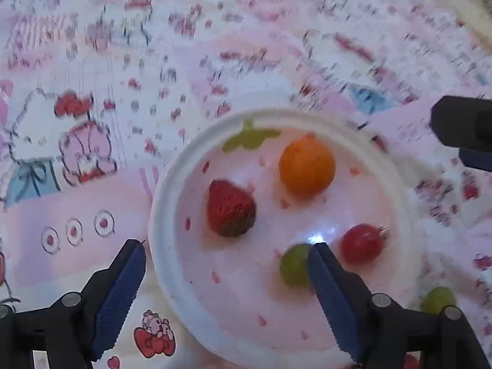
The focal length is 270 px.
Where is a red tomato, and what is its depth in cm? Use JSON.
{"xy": [361, 245], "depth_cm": 16.8}
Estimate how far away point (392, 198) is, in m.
0.19
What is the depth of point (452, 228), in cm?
18.6
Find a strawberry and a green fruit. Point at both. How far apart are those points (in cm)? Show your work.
Strawberry: at (229, 205), depth ≈ 17.0 cm
Green fruit: at (293, 262), depth ≈ 16.0 cm
Gap in the image plane ≈ 5.4 cm
Depth gap = 17.0 − 16.0 = 1.0 cm
Straight-line distance = √(gap in the image plane² + depth gap²) = √(5.4² + 1.0²) = 5.5 cm
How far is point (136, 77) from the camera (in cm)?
24.2
